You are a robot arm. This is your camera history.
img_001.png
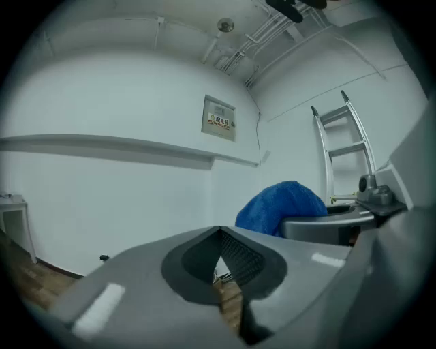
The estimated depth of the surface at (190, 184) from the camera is 105 cm.
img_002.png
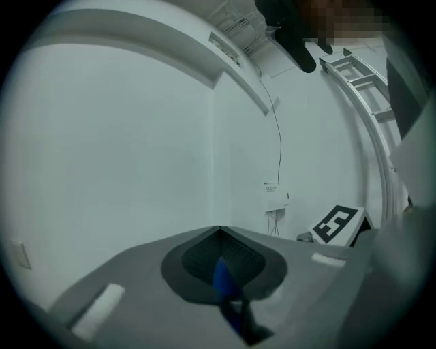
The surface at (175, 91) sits 42 cm from the camera.
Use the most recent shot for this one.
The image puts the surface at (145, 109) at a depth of 32 cm.
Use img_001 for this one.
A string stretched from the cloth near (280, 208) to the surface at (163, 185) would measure 101 cm.
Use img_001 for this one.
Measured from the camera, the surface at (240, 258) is 7 cm away.
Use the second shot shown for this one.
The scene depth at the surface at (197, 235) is 8 cm.
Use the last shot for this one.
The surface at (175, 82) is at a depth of 42 cm.
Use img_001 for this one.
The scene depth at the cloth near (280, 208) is 12 cm.
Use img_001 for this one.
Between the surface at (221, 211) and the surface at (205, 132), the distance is 88 cm.
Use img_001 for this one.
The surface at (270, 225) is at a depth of 12 cm.
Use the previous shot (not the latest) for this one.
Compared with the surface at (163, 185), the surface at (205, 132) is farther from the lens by 16 cm.
